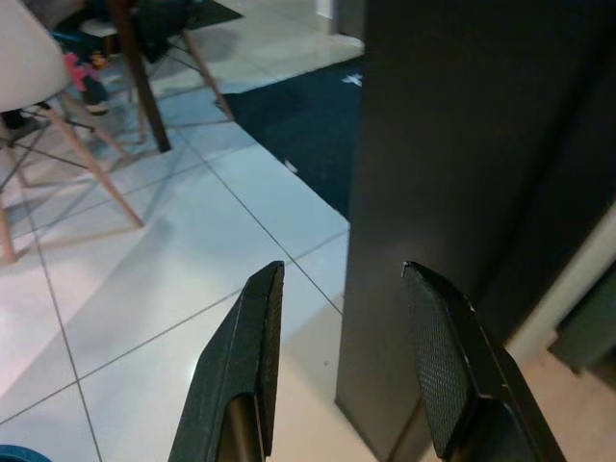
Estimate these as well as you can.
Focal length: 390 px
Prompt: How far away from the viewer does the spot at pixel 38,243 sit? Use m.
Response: ~1.090 metres

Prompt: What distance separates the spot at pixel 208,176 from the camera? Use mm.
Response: ~1294 millimetres

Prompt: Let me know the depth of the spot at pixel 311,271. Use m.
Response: ~1.035 metres

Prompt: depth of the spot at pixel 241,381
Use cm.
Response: ~6.7 centimetres

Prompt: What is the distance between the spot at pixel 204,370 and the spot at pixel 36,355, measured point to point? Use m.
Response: ~1.032 metres

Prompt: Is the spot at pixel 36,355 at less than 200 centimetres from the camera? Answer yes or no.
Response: Yes

